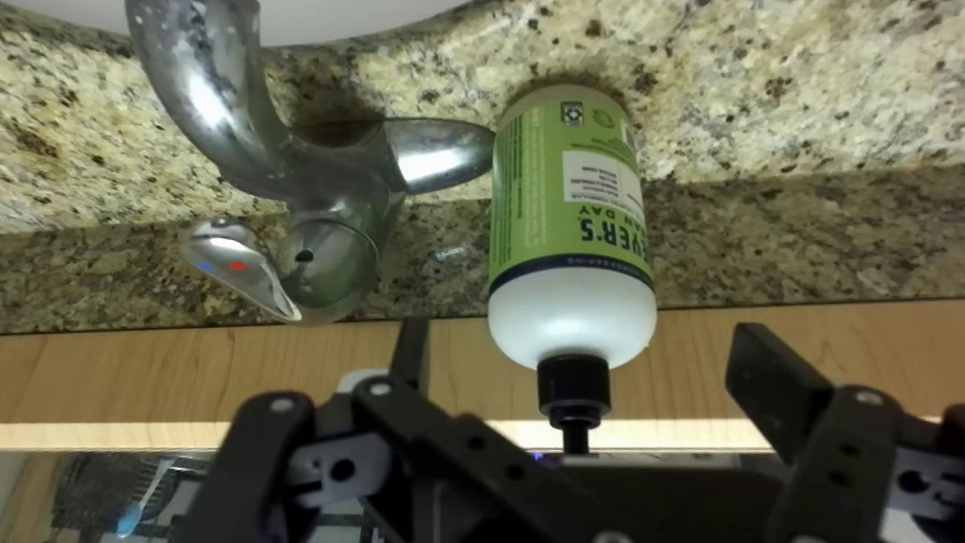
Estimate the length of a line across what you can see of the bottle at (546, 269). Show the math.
Actual size ~ 6.4 cm
Opposite edges: (489, 269), (650, 269)
Size in the image = 650 - 489 = 161 px
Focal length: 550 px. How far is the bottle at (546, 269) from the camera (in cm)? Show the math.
Depth = focal length * actual size / size in the image = 550 * 6.4 / 161 = 21.9 cm
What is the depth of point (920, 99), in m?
0.27
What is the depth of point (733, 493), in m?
0.09
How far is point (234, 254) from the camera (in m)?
0.17
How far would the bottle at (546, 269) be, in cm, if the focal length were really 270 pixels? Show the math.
Depth = focal length * actual size / size in the image = 270 * 6.4 / 161 = 10.7 cm
